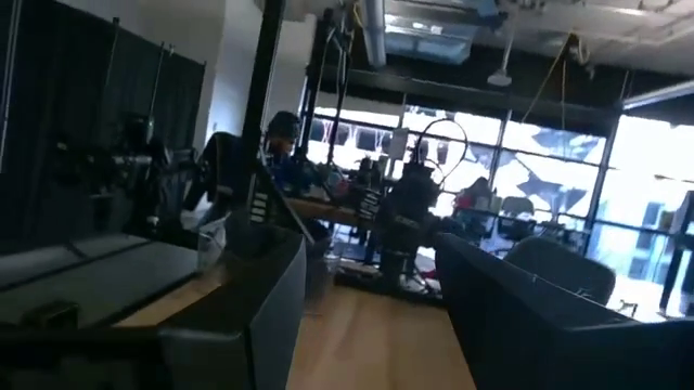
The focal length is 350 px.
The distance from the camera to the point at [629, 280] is 3.78 meters.
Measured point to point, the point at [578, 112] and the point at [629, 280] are 1.92 meters apart.
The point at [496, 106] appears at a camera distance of 4.14 meters.
